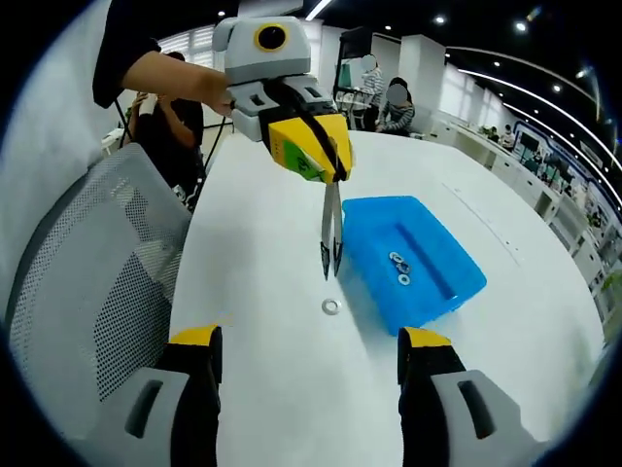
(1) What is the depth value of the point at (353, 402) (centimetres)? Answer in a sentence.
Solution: The point at (353, 402) is at a depth of 12.6 centimetres.
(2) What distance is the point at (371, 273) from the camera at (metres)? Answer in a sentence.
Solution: The point at (371, 273) lies at roughly 0.202 metres from the camera.
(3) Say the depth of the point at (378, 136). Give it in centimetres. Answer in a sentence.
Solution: The camera is separated from the point at (378, 136) by 72.3 centimetres.
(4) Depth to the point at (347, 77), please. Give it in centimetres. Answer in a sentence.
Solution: The depth of the point at (347, 77) is 142.1 centimetres.
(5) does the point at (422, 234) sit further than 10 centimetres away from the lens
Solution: yes
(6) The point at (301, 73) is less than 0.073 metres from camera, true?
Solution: no
